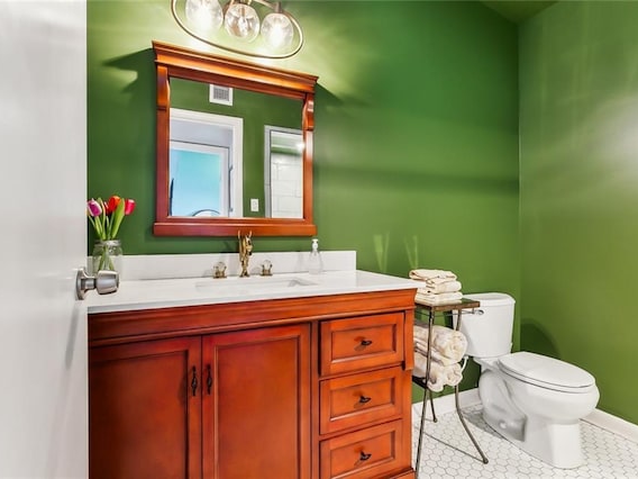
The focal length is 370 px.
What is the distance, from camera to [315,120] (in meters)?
1.94

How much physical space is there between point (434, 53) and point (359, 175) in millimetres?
954

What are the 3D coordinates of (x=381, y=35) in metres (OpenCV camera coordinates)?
(0.36, -1.17, 2.12)

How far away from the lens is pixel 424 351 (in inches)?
72.1

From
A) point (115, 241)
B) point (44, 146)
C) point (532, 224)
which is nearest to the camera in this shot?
point (44, 146)

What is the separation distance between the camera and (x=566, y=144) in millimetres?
2327

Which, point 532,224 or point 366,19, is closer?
point 366,19

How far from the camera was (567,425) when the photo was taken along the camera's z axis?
5.94ft

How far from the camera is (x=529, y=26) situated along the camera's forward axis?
100.0 inches

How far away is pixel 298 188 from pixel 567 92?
1837mm

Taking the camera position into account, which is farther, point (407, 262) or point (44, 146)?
point (407, 262)

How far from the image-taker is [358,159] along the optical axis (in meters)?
2.07

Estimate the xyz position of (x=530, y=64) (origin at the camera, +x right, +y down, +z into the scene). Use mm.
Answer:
(1452, -1198, 2538)

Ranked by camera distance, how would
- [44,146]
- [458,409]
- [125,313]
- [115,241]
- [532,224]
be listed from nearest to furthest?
[44,146]
[125,313]
[115,241]
[458,409]
[532,224]

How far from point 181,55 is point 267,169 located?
61 cm

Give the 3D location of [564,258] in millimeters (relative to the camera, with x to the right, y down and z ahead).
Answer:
(1556, 117, 2347)

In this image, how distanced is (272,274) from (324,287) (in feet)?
1.55

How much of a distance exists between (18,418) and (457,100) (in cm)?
257

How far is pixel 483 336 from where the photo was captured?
2118mm

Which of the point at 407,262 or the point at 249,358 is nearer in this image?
the point at 249,358

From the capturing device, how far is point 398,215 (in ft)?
7.20

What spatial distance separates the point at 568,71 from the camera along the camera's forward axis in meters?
2.31

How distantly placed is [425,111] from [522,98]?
863 millimetres
